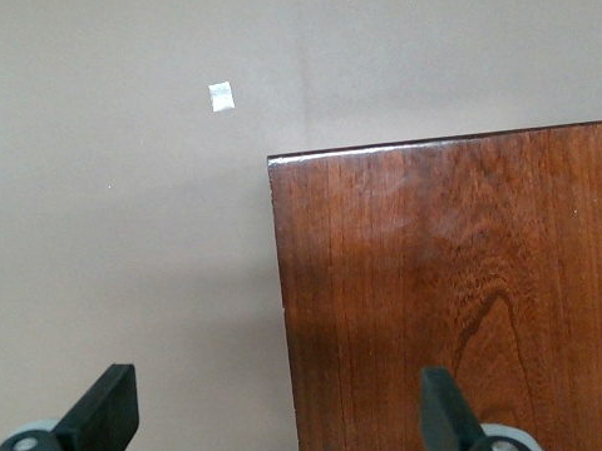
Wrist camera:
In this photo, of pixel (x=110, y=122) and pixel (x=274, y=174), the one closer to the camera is pixel (x=274, y=174).
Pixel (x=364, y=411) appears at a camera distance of 368 mm.
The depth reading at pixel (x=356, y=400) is 367 mm.
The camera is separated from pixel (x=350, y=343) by 361 mm.
